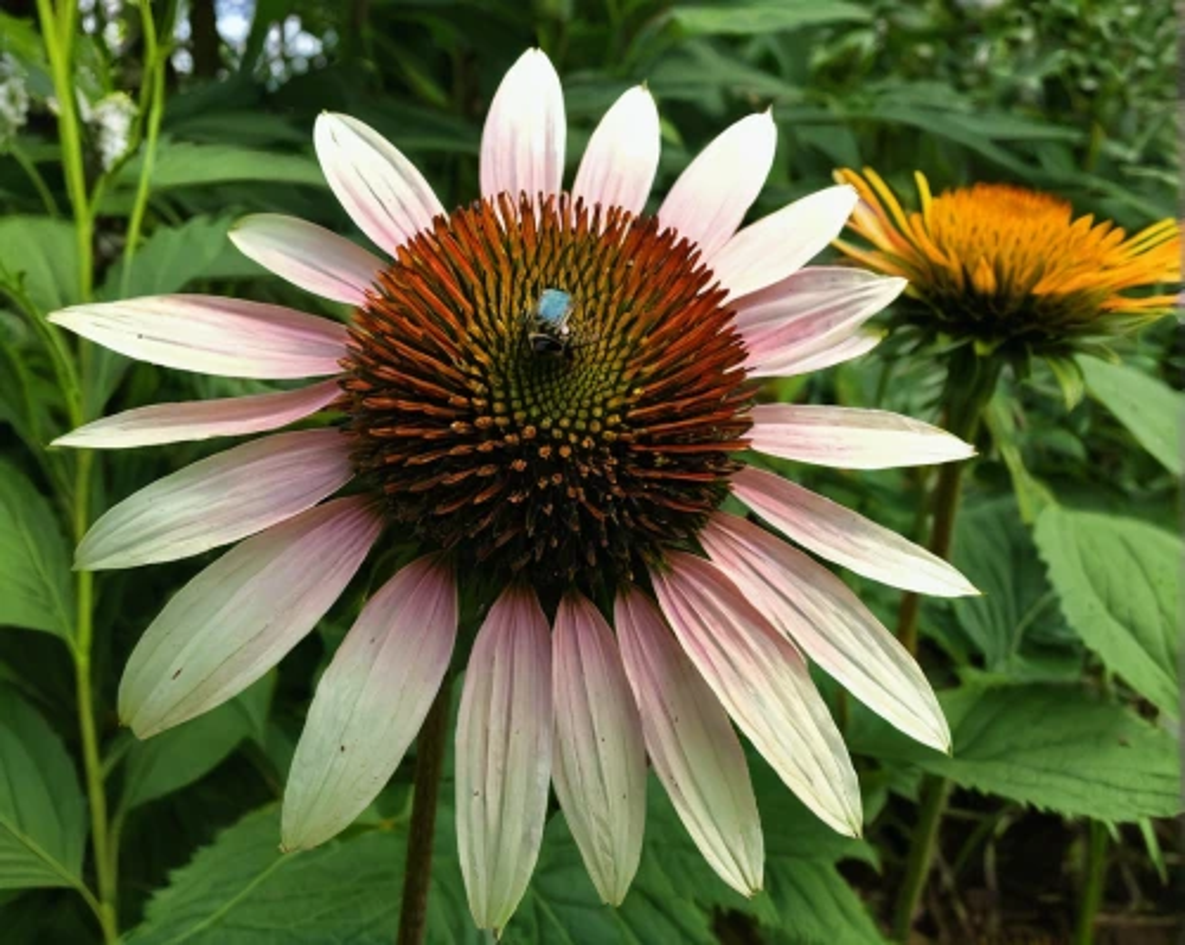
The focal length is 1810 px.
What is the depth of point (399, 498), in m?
0.269
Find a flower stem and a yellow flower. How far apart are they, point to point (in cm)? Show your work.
Flower stem: at (946, 503), depth ≈ 35.0 cm
Yellow flower: at (1013, 264), depth ≈ 33.9 cm
Offset across the image ≈ 4.6 cm
Depth offset = 35.0 − 33.9 = 1.1 cm
Total distance = √(offset across the image² + depth offset²) = √(4.6² + 1.1²) = 4.7 cm
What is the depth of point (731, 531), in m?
0.278
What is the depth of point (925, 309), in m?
0.347
